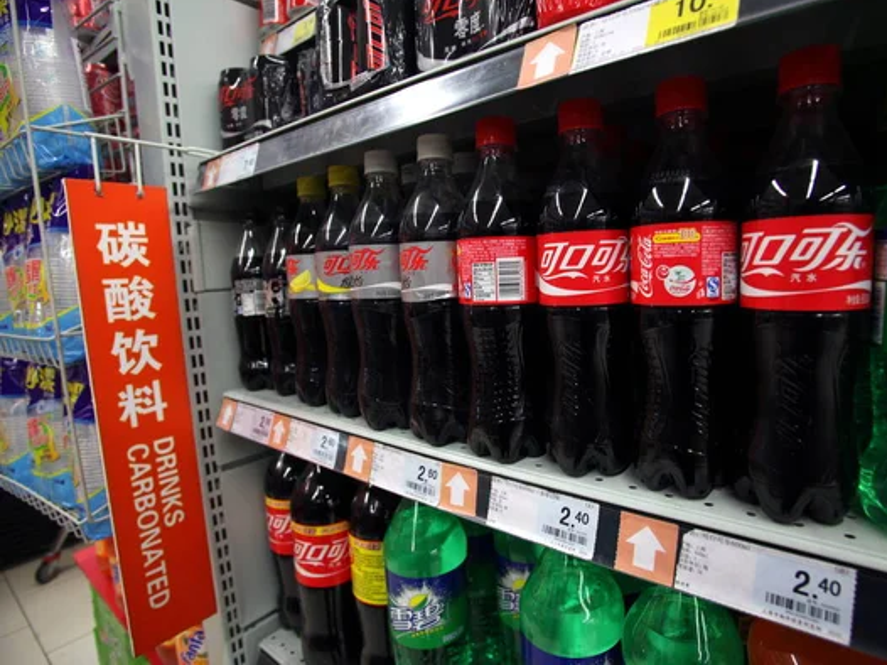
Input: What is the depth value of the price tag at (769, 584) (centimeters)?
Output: 25.3 centimeters
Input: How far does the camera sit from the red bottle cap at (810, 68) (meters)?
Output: 0.272 meters
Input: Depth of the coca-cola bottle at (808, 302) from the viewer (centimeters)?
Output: 26.8 centimeters
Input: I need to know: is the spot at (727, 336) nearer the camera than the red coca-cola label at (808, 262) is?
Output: no
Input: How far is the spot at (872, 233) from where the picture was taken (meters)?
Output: 0.269 meters
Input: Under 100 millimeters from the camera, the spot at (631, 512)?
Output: no
